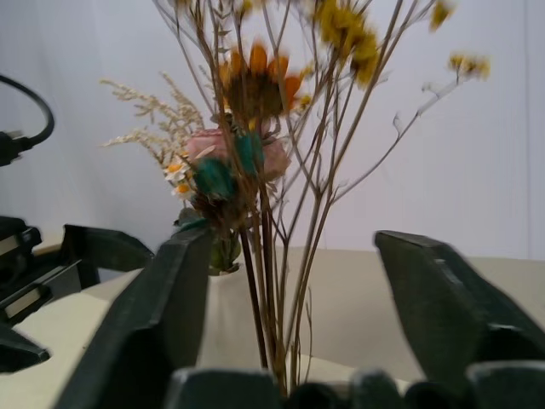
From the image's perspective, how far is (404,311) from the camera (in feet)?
0.289

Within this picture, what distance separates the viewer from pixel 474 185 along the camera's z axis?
602 mm

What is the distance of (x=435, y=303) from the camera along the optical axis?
7.3 cm

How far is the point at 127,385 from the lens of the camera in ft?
0.195

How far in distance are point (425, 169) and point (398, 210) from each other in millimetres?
95

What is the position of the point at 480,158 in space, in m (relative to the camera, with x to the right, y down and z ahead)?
(0.371, -0.077, 0.587)

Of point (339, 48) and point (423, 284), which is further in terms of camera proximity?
point (339, 48)

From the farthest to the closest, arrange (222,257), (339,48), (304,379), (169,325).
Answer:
(304,379)
(222,257)
(339,48)
(169,325)

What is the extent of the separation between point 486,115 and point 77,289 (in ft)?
2.092

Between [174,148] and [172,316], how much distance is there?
0.222 m

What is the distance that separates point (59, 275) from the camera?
0.221m

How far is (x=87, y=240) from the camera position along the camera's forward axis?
21.3 centimetres

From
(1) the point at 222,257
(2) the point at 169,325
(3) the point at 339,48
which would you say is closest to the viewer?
(2) the point at 169,325

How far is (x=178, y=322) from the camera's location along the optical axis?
70mm

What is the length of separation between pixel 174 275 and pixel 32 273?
17.9 centimetres

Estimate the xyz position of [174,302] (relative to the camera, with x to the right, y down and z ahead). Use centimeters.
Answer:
(-1.9, 2.0, 6.9)

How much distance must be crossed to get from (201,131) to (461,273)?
0.210 metres

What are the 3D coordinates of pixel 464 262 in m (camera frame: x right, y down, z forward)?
(0.043, 0.013, 0.074)

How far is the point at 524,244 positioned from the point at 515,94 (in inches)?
10.01

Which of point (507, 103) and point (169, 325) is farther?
point (507, 103)

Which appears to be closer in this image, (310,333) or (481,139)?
(310,333)

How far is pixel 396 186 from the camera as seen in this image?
671 millimetres

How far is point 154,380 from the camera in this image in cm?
6.5
